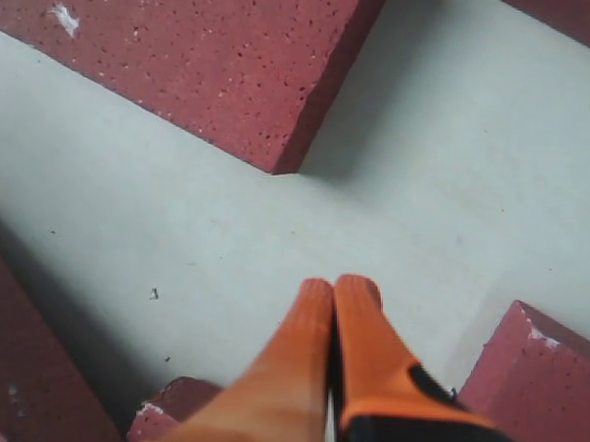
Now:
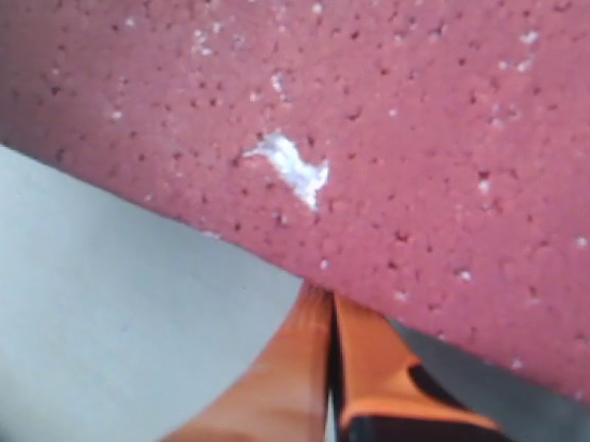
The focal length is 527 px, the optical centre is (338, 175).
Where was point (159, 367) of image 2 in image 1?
[112, 190]
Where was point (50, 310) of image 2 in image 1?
[51, 156]
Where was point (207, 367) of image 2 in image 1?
[139, 191]
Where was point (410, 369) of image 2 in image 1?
on the gripper
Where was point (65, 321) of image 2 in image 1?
[59, 162]
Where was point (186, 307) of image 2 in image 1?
[130, 158]
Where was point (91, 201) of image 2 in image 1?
[80, 96]
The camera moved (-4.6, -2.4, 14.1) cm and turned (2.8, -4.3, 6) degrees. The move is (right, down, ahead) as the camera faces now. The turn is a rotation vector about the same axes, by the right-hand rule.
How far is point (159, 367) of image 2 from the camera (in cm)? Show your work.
Match in image 1: (112, 190)
Lens distortion: small
With the camera's turn undone = (112, 190) rotated by (-2.8, 4.3, -6) degrees = (161, 236)
Disparity in y = 236 − 367 = -131 px
Pixels from centre = 236 − 175 = 61 px
Depth = (focal length × move down − pixels from centre × move ahead) ÷ disparity = (527 × (-2.4) − 61 × 14.1) ÷ (-131) = (-1264.8 − 860.1) ÷ (-131) = -2124.9 ÷ (-131) = 16.2 cm
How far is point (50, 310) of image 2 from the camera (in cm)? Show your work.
Match in image 1: (51, 156)
Lens distortion: small
With the camera's turn undone = (51, 156) rotated by (-2.8, 4.3, -6) degrees = (101, 209)
Disparity in y = 209 − 310 = -101 px
Pixels from centre = 209 − 175 = 34 px
Depth = (focal length × move down − pixels from centre × move ahead) ÷ disparity = (527 × (-2.4) − 34 × 14.1) ÷ (-101) = (-1264.8 − 479.4) ÷ (-101) = -1744.2 ÷ (-101) = 17.3 cm
